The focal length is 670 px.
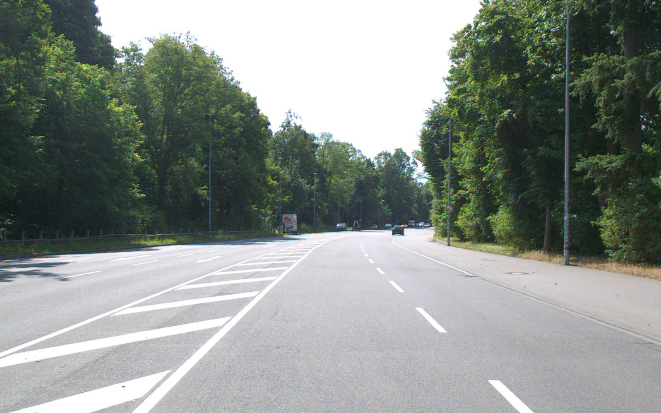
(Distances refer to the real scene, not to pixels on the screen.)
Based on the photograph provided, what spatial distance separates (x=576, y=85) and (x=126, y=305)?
784 inches

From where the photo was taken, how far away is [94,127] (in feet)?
135

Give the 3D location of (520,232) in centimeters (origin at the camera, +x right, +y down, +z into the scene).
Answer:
(1063, 140, 3728)

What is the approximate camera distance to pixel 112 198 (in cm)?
4563

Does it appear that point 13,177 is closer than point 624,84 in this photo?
No

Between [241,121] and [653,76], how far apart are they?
5300cm

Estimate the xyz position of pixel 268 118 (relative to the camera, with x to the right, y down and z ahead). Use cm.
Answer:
(-701, -949, 7601)

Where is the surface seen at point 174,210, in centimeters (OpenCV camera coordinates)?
(-1514, 33, 6534)

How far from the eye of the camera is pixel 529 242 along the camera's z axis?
123 ft

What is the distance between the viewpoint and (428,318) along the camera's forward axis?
441 inches

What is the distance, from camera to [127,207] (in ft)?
169

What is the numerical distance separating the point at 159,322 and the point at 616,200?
19780 millimetres

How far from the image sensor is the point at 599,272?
22342mm

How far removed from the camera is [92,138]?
42322 millimetres

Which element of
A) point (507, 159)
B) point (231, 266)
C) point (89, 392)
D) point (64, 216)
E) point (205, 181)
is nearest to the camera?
point (89, 392)

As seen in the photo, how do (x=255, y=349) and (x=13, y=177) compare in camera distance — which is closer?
(x=255, y=349)

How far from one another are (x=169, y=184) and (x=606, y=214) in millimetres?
44193

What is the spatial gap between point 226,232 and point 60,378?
5543 cm

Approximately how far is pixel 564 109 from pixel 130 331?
24651 mm

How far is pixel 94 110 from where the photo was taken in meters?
44.6

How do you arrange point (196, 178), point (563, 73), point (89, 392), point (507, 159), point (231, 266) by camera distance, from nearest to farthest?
point (89, 392) → point (231, 266) → point (563, 73) → point (507, 159) → point (196, 178)

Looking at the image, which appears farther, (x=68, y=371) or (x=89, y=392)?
(x=68, y=371)

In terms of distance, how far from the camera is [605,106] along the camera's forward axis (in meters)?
25.4
